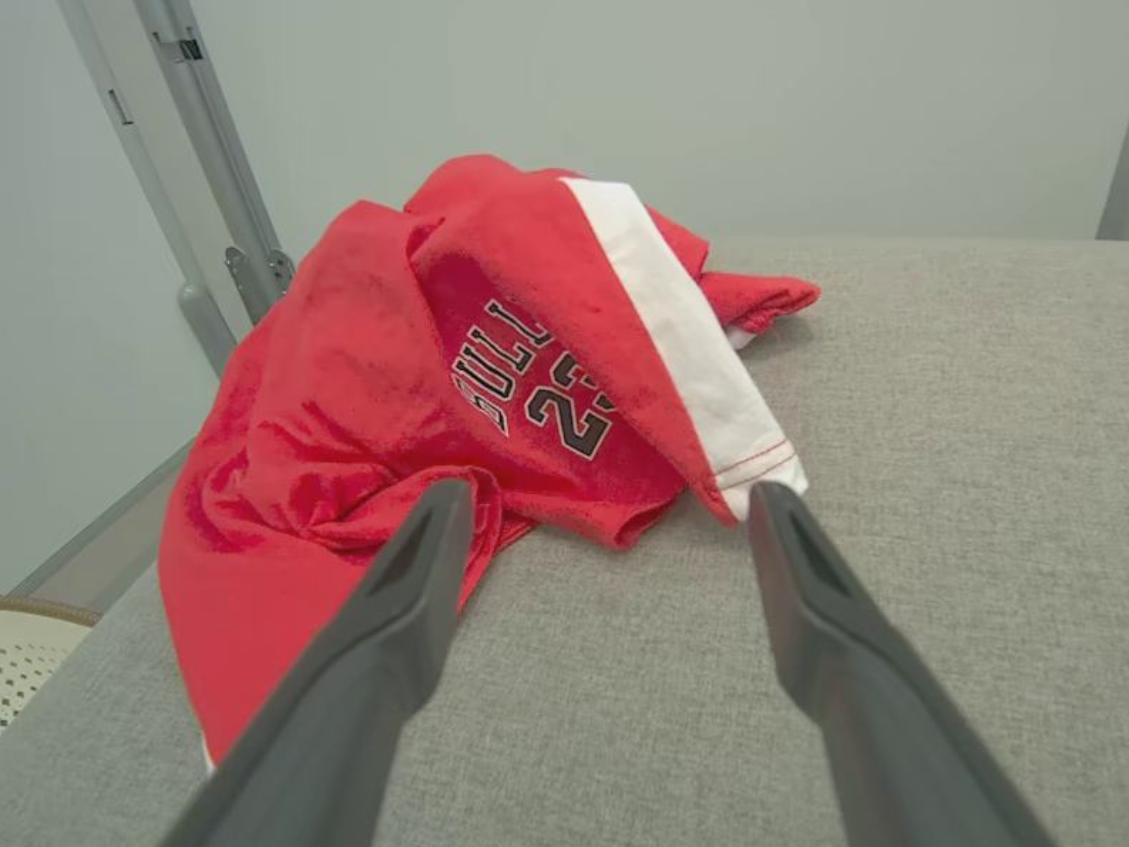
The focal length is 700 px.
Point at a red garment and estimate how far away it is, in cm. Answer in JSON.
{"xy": [489, 346], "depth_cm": 24.5}
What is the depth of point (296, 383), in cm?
26.2
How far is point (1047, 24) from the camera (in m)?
0.563
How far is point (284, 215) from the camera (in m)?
0.882
